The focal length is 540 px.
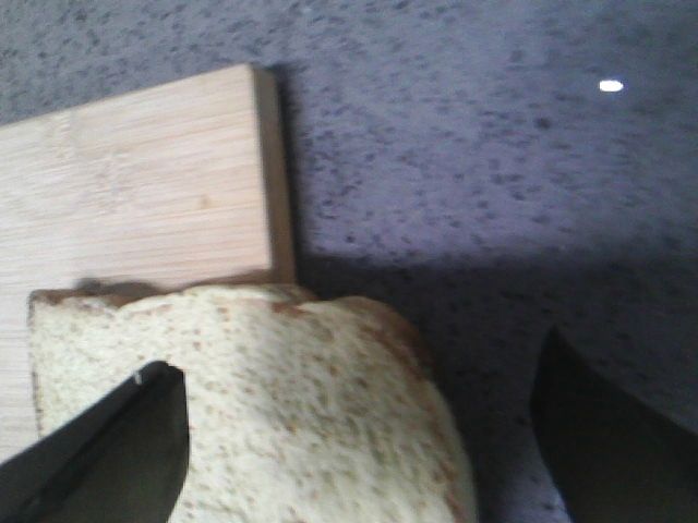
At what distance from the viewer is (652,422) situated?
0.083 metres

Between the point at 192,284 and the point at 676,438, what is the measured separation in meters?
0.148

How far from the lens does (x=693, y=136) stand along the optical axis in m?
0.144

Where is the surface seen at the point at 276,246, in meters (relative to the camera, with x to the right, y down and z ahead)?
(-0.022, -0.001, 0.173)

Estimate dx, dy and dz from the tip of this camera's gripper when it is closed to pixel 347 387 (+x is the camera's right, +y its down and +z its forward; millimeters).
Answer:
(-2, 5, 28)

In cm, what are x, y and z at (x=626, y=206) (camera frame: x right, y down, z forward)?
(7.8, -1.2, 15.0)

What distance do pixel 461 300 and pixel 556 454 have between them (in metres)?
0.066

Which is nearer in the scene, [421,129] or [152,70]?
[421,129]

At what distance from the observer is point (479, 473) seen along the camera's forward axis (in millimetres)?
163

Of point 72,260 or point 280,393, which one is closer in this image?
point 280,393

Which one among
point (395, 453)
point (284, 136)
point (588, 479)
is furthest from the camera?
point (284, 136)

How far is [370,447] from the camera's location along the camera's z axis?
0.142m

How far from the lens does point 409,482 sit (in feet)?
0.450

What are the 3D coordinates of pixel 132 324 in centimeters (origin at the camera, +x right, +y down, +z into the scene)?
(-6.8, 2.4, 17.3)

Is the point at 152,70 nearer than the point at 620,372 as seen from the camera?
No

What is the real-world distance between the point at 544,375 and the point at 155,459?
7.7 cm

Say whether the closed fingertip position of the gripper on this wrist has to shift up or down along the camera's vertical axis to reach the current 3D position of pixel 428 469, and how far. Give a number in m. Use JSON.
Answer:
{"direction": "down", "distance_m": 0.023}

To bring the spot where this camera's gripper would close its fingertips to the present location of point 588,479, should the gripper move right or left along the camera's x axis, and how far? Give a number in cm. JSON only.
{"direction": "right", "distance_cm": 3.8}

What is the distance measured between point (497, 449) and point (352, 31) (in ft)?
0.462

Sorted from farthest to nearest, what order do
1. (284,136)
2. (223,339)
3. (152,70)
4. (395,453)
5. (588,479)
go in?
(152,70), (284,136), (223,339), (395,453), (588,479)

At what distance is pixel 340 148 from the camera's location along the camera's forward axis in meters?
0.181

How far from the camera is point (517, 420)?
0.159 m

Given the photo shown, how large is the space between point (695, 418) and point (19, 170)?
24.6 centimetres

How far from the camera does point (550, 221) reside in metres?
0.157

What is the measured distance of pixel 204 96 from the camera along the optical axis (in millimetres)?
182

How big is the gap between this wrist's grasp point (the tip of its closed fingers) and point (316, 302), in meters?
0.040

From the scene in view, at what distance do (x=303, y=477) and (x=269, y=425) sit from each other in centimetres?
1.7
